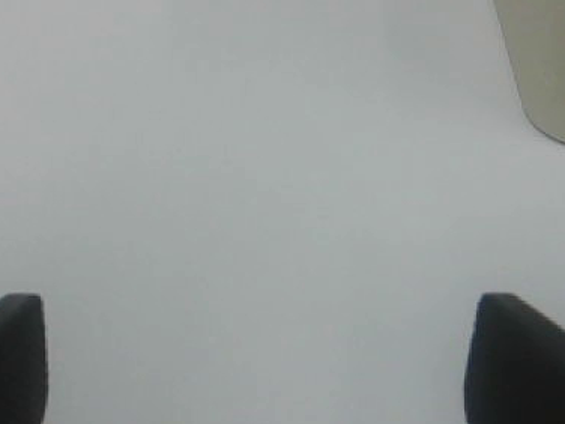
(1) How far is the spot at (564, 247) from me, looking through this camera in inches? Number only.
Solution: 14.7
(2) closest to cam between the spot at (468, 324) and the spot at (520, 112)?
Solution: spot at (468, 324)
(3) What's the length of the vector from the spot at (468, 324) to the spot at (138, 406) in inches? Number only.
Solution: 5.8
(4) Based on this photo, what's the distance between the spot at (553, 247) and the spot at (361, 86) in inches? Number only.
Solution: 5.5
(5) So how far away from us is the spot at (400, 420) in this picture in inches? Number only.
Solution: 12.5
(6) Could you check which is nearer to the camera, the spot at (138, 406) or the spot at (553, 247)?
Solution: spot at (138, 406)
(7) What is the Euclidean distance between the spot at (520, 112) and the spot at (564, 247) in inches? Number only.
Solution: 3.6
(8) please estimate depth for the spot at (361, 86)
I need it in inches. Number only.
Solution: 17.2
